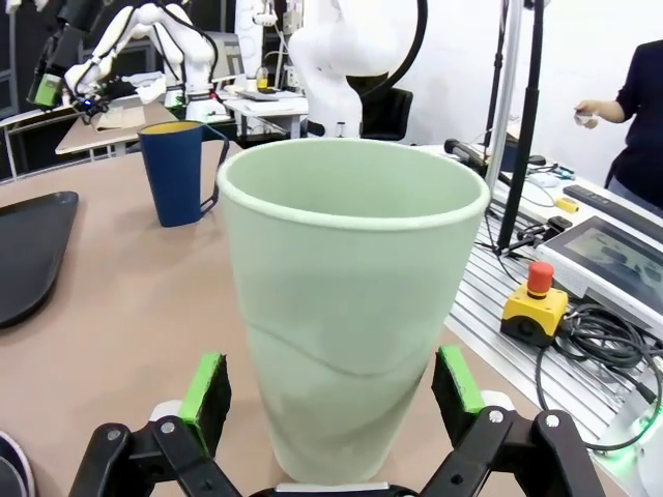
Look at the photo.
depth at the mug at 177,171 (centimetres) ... 39.3
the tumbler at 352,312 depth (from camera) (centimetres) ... 9.5
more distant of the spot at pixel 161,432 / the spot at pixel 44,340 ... spot at pixel 44,340
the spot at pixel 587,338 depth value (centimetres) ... 43.6
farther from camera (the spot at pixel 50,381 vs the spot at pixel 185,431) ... spot at pixel 50,381
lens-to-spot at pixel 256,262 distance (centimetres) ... 9.7
